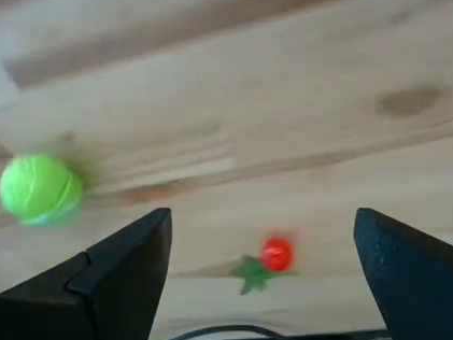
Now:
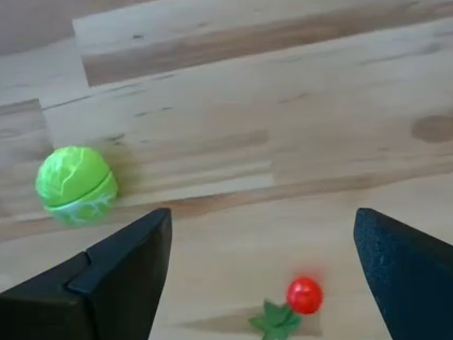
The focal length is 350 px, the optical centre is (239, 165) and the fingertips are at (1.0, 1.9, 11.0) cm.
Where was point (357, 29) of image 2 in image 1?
[310, 2]
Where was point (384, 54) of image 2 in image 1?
[343, 28]
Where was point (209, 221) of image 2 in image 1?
[178, 201]
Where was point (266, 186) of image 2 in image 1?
[227, 169]
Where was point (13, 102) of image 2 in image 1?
out of view
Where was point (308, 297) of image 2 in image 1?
[281, 257]
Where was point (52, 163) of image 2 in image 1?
[8, 181]
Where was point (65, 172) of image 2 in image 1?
[23, 193]
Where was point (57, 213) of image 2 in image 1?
[31, 224]
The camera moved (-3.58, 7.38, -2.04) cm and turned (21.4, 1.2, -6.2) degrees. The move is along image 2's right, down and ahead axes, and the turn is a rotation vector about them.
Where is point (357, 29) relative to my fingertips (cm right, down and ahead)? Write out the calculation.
Same point in image 1: (310, 2)
Lens distortion: small
With the camera's turn undone = (310, 2) rotated by (-21.4, -1.2, 6.2) degrees = (305, 150)
Shift in y = 150 − 29 = 121 px
Pixels from centre = 150 − 165 = -15 px
Depth = (focal length × move down − pixels from centre × move ahead) ÷ shift = (350 × 7.38 − (-15) × (-2.04)) ÷ 121 = (2583 − 30.6) ÷ 121 = 2552.4 ÷ 121 = 21.1 cm
Right of the camera = (x − centre x) × depth ÷ focal length = (357 − 239) × 21.1 ÷ 350 = 7.1 cm
Down from the camera = (y − centre y) × depth ÷ focal length = (29 − 165) × 21.1 ÷ 350 = -8.2 cm
Offset = (right, down, depth) − fingertips = (7.1, -8.2, 21.1) − (1.0, 1.9, 11.0) = (6.1, -10.1, 10.1) cm
Between the fingers? no
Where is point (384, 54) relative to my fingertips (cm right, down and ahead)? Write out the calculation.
Same point in image 1: (343, 28)
Lens distortion: small
With the camera's turn undone = (343, 28) rotated by (-21.4, -1.2, 6.2) degrees = (335, 176)
Shift in y = 176 − 54 = 122 px
Pixels from centre = 176 − 165 = 11 px
Depth = (focal length × move down − pixels from centre × move ahead) ÷ shift = (350 × 7.38 − 11 × (-2.04)) ÷ 122 = (2583 − (-22.44)) ÷ 122 = 2605.44 ÷ 122 = 21.4 cm
Right of the camera ≈ 8.9 cm
Down from the camera ≈ -6.9 cm
Offset = (right, down, depth) − fingertips = (8.9, -6.9, 21.4) − (1.0, 1.9, 11.0) = (7.9, -8.8, 10.4) cm
Between the fingers? no
